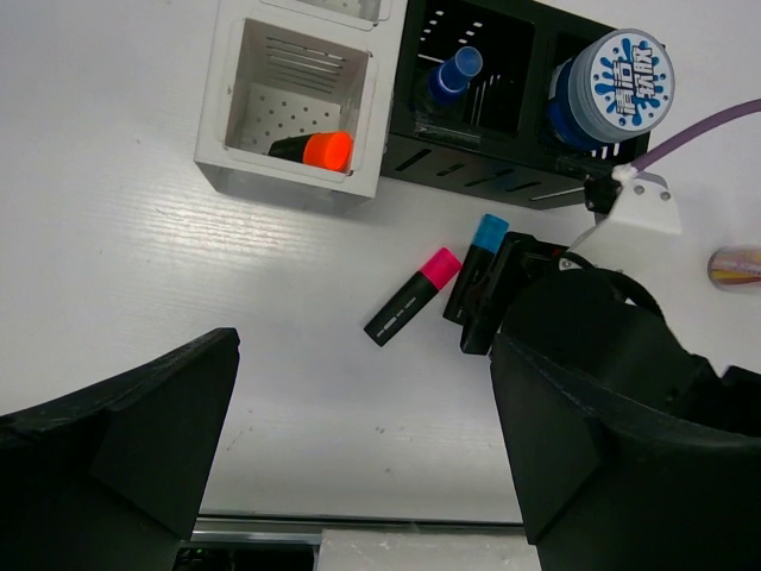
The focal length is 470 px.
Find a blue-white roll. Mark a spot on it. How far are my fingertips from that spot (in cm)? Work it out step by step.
Where the fingertips would meet: at (361, 342), depth: about 14.9 cm
Blue-white roll: at (618, 83), depth: about 28.0 cm
Ahead = object depth - fingertip depth = 28.0 - 14.9 = 13.1 cm
Right of the fingertips: about 15.0 cm
Down from the fingertips: about -14.1 cm
Total distance = sqrt(ahead^2 + right^2 + down^2) = sqrt(13.1^2 + 15.0^2 + (-14.1)^2) = 24.4 cm
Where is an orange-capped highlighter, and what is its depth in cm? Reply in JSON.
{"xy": [312, 149], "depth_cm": 29.0}
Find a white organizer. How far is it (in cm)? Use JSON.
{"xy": [226, 143], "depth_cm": 27.0}
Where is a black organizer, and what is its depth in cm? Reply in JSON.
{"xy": [476, 161], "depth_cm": 31.7}
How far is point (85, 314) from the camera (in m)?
0.368
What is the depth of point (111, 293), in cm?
37.2
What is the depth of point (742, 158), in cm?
50.7
